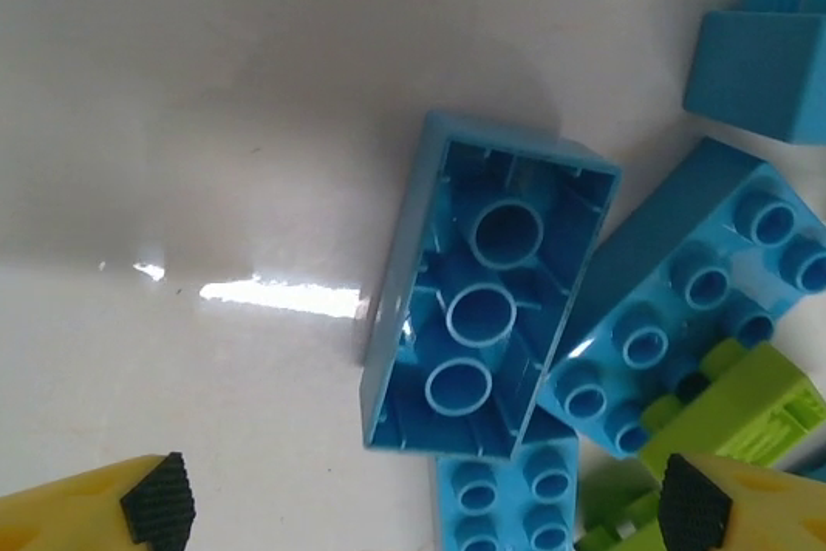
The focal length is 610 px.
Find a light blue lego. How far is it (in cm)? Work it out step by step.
Position in the image: (506, 514)
Edge pixels: (433, 520), (573, 520)
Span in pixels = 573 - 433 = 140 px
Real span: about 3.2 cm
Depth = focal length * real span / span in pixels = 610 * 3.2 / 140 = 13.9 cm
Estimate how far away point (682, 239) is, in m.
0.114
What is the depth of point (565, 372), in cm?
12.2
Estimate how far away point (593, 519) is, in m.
0.166
